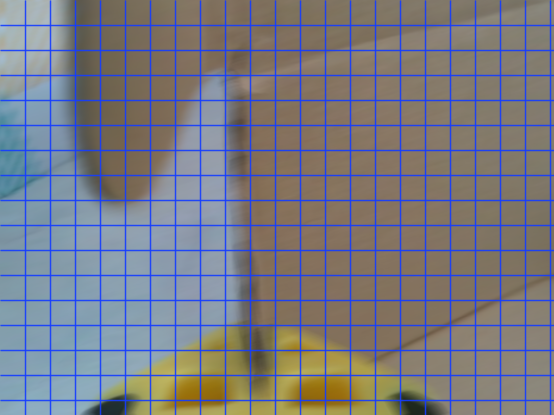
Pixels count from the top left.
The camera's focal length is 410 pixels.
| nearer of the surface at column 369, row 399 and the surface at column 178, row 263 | The surface at column 369, row 399 |
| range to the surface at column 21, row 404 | 0.226 meters |
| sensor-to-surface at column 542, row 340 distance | 0.274 meters |
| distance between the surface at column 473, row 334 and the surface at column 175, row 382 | 0.255 meters |
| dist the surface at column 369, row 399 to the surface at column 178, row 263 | 0.249 meters |
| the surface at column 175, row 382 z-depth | 0.069 meters |
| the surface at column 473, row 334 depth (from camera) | 0.272 meters |
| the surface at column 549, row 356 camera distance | 0.268 meters |
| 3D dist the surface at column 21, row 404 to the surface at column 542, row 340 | 0.321 meters |
